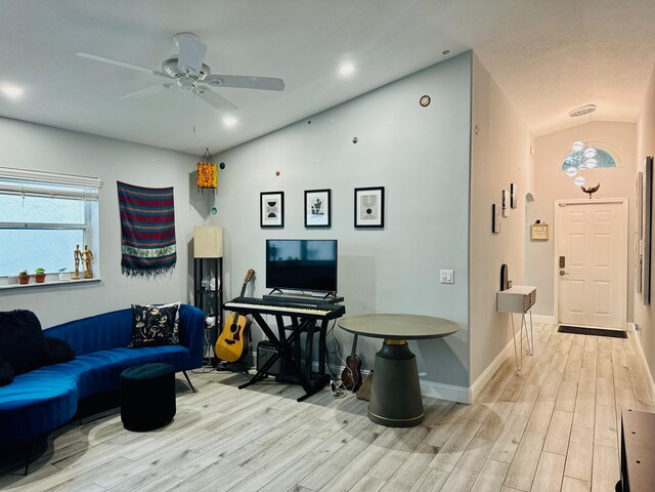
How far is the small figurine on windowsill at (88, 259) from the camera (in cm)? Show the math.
Endpoints: (88, 245), (88, 279)
Actual size ≈ 32.0 cm
Apparent size = 279 - 245 = 34 px
Focal length ≈ 440 px
Depth = focal length · actual size / apparent size = 440 · 32.0 / 34 = 414.1 cm
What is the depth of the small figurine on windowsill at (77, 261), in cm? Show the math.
Endpoints: (77, 244), (77, 279)
Actual size ≈ 32.7 cm
Apparent size = 279 - 244 = 35 px
Depth = focal length · actual size / apparent size = 440 · 32.7 / 35 = 411.1 cm
